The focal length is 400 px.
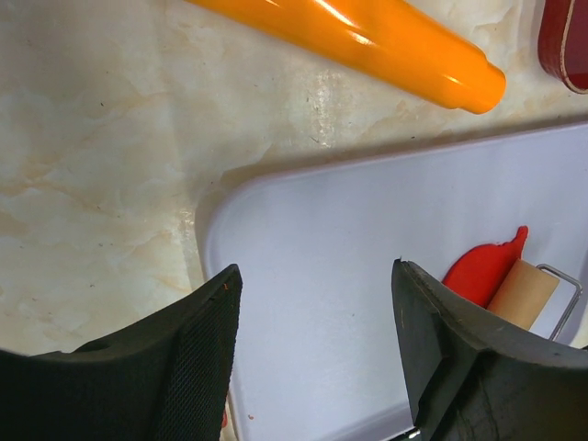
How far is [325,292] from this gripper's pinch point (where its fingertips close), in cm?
8.6

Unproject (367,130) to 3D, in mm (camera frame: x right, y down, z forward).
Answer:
(38, -46, 201)

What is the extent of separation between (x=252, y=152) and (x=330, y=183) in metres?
0.04

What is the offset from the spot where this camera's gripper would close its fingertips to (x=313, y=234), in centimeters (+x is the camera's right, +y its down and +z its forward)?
(0.0, -1.2, 6.3)

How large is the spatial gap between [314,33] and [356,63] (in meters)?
0.03

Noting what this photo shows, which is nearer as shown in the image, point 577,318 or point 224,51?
point 224,51

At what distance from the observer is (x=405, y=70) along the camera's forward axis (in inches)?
6.59

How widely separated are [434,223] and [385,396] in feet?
0.46

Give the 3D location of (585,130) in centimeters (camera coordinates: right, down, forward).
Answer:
(19.9, -6.2, 25.4)

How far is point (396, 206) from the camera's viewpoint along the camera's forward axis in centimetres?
22.4

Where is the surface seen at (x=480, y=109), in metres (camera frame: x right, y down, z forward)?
(0.095, -0.056, 0.195)

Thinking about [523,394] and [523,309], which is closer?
[523,394]

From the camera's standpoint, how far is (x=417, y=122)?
0.21 m

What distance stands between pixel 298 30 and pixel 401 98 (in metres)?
0.08

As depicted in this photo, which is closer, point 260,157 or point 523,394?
point 523,394

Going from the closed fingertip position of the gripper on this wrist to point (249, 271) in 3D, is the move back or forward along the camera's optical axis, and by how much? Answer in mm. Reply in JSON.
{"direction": "forward", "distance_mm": 59}

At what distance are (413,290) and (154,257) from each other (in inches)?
4.81

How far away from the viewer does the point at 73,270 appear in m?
0.18

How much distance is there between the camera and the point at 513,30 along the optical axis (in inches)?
8.16

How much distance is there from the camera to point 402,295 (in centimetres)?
13.7

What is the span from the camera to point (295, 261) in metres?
0.21

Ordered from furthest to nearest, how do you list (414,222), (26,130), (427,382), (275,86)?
(414,222) → (275,86) → (26,130) → (427,382)

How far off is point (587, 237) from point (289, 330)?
0.26 meters

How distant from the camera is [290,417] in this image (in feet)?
0.87

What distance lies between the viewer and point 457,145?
214 millimetres

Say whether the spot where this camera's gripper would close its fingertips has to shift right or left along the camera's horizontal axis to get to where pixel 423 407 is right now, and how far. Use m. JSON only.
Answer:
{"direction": "right", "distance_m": 0.028}

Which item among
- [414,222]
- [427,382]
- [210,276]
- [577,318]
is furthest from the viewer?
[577,318]
